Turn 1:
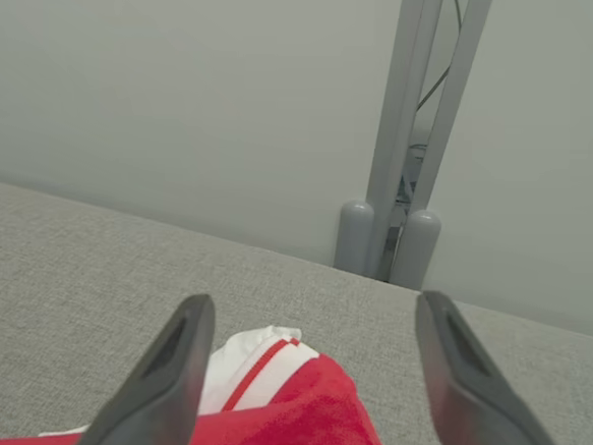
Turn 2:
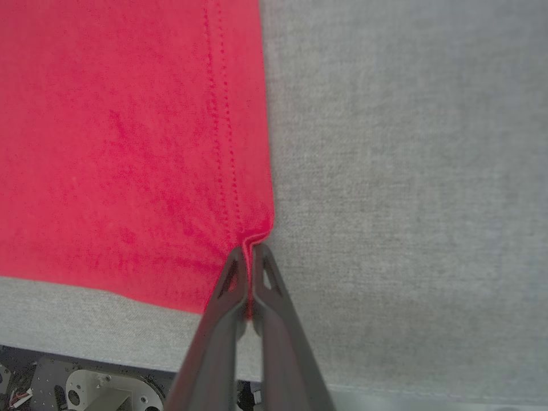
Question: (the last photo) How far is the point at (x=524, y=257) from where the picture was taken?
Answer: I'd estimate 9.7 centimeters.

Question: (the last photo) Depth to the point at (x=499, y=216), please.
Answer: Estimated at 9.6 centimeters.

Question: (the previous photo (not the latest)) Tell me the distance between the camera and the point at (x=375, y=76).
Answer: I'd estimate 48.5 centimeters.

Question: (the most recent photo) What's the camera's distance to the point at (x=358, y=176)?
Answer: It's roughly 10.1 centimeters from the lens.

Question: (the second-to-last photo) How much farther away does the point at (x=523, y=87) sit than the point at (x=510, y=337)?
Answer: Estimated 18.3 centimeters.

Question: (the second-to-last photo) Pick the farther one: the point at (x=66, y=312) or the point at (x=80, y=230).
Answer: The point at (x=80, y=230) lies farther out.

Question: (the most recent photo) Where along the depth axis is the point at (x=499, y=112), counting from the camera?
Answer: That's 9.1 centimeters.

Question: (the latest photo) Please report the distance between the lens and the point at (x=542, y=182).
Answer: That's 9.2 centimeters.

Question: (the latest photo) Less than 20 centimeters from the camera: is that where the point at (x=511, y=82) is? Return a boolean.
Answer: True

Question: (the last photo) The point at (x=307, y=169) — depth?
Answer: About 10.3 centimeters from the camera.

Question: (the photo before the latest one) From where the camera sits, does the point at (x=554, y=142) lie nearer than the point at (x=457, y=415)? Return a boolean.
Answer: False

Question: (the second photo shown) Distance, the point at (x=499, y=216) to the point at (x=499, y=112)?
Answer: About 3.2 centimeters, straight-line.

